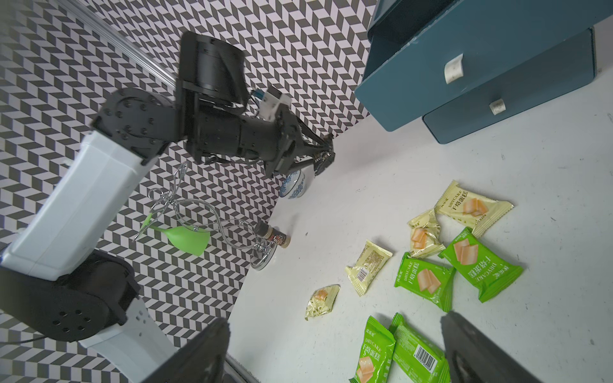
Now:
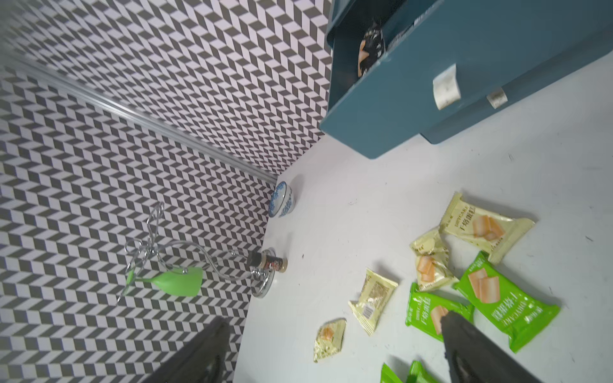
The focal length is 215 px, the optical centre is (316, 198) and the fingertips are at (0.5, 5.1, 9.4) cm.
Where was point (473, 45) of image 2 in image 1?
[477, 40]
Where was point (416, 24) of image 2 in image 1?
[439, 18]
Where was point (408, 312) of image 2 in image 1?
[398, 275]
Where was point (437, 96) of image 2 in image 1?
[447, 73]
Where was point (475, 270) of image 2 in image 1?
[459, 240]
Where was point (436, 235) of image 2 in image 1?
[431, 213]
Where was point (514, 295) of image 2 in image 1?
[489, 258]
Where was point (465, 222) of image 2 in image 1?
[457, 203]
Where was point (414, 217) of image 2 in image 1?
[414, 202]
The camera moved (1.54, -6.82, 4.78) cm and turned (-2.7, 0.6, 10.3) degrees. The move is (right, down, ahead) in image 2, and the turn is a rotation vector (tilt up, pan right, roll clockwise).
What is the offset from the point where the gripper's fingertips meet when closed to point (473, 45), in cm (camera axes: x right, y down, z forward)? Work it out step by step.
In image 1: (477, 40)
Lens distortion: small, but non-square pixels can throw off triangulation
Depth by eye ≈ 12.6 cm
Right of the camera ≈ 9.2 cm
Down from the camera ≈ -8.5 cm
Offset = (right, down, depth) - fingertips = (9.2, -8.5, 12.6) - (0.5, 5.1, 9.4) = (8.7, -13.6, 3.2) cm
Between the fingers? no
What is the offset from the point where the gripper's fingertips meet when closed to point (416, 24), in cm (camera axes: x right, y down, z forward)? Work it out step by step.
In image 1: (439, 18)
Lens distortion: small, but non-square pixels can throw off triangulation
Depth by eye ≈ 12.2 cm
Right of the camera ≈ 5.6 cm
Down from the camera ≈ -9.3 cm
Offset = (right, down, depth) - fingertips = (5.6, -9.3, 12.2) - (0.5, 5.1, 9.4) = (5.1, -14.4, 2.8) cm
Between the fingers? no
